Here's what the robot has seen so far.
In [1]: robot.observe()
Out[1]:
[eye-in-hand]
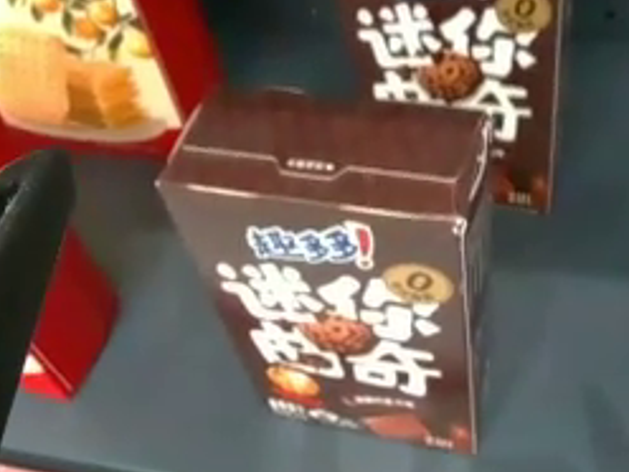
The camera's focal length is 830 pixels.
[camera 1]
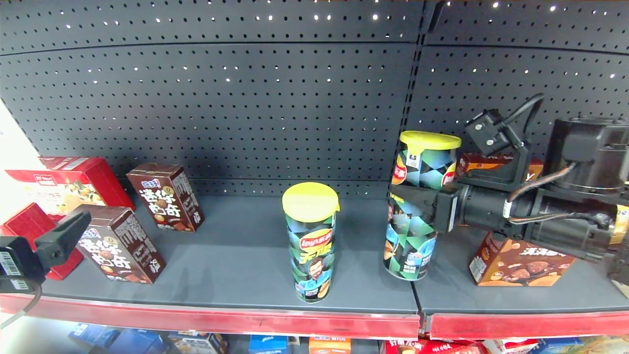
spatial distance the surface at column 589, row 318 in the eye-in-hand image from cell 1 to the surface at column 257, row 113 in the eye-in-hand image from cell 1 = 0.193 m.
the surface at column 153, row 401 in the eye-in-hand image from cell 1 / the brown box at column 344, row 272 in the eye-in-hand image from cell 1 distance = 0.161 m.
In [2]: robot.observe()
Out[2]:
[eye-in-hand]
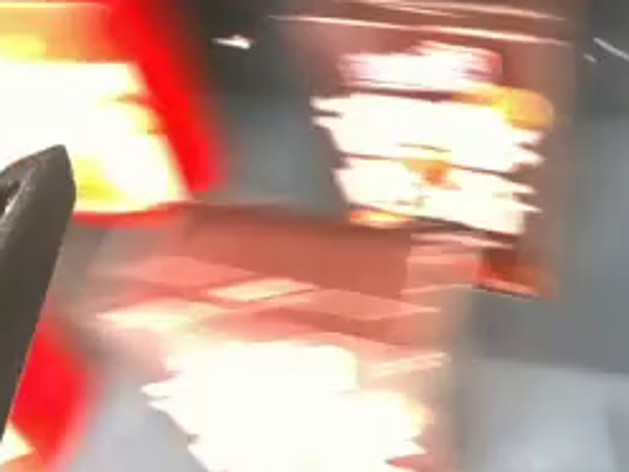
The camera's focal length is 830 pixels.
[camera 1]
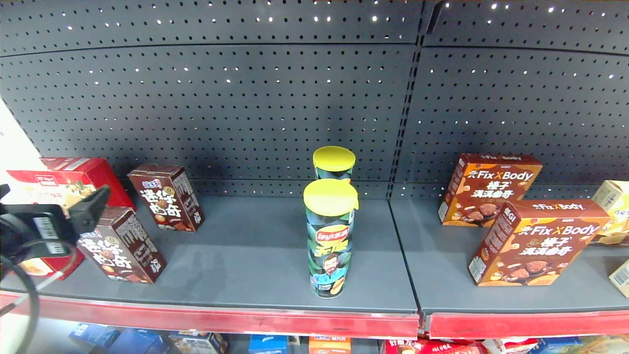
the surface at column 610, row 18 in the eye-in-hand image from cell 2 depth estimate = 0.417 m.
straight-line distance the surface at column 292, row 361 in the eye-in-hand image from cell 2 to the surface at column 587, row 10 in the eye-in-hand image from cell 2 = 0.280 m.
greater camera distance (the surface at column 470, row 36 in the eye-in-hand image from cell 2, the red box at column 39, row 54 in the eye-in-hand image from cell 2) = The red box at column 39, row 54 in the eye-in-hand image from cell 2.
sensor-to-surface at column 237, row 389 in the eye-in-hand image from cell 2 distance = 0.255 m.
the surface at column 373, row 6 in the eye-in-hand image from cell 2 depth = 0.309 m.
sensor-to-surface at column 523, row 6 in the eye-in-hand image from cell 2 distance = 0.292 m.
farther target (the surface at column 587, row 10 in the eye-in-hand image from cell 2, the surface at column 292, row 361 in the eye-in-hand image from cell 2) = The surface at column 587, row 10 in the eye-in-hand image from cell 2.
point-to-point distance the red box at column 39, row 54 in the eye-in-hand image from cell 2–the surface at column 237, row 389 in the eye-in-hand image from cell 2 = 0.196 m.
